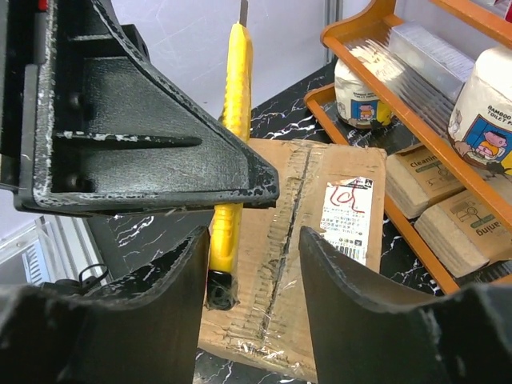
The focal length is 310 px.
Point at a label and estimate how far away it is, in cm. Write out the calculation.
Pixel: (347, 200)
Endpoints: (321, 216), (369, 221)
Span in the image = √((369 − 321)² + (221 − 216)²) = 48 px
True span ≈ 5.0 cm
Distance = focal length × true span / span in the image = 310 × 5.0 / 48 = 32.3 cm
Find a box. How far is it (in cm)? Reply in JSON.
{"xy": [264, 334], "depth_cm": 28.8}
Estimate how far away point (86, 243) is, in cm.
60.5
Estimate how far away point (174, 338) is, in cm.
8.6
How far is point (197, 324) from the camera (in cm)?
11.6
